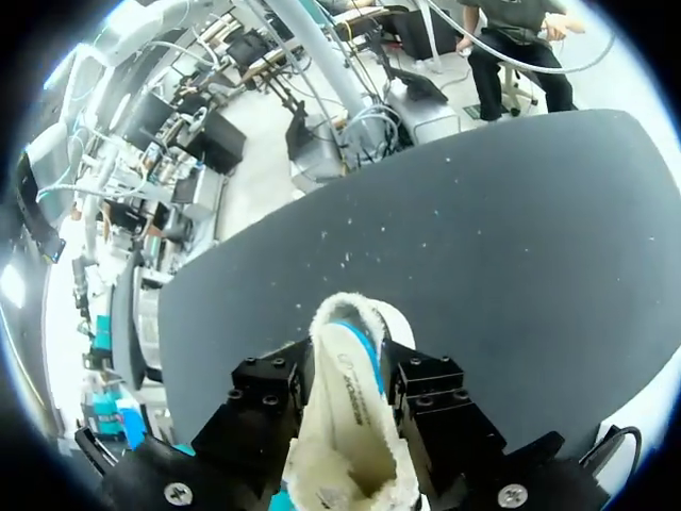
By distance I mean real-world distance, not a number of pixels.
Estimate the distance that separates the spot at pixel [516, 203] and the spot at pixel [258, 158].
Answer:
approx 78.1 inches
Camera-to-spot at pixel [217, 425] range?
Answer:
Depth: 1.9 inches.
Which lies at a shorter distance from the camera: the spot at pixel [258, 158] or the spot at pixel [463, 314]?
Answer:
The spot at pixel [463, 314] sits closer.
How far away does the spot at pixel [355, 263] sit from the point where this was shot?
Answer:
That's 8.6 inches.
